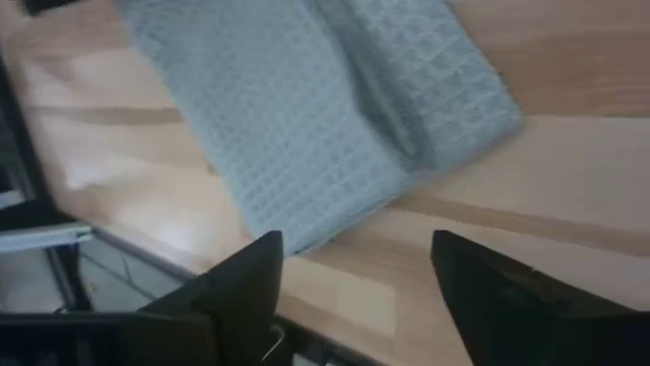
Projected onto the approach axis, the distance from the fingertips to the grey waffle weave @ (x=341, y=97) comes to 57 mm.
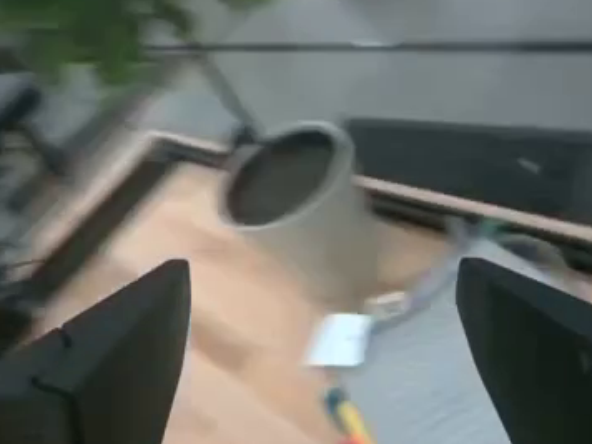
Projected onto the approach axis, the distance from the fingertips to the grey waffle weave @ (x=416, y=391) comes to 154 mm.
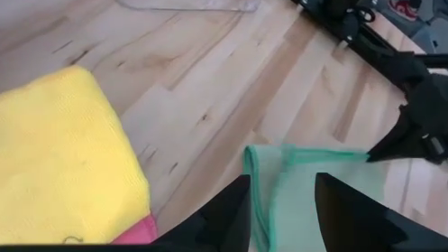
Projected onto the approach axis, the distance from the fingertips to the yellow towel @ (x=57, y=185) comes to 65 mm.
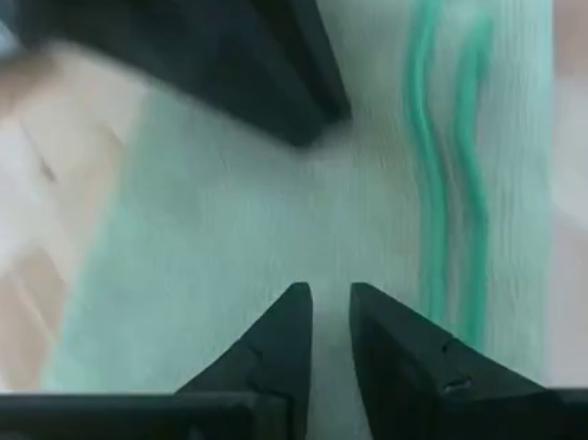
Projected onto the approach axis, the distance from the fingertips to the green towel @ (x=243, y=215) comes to 58 mm.
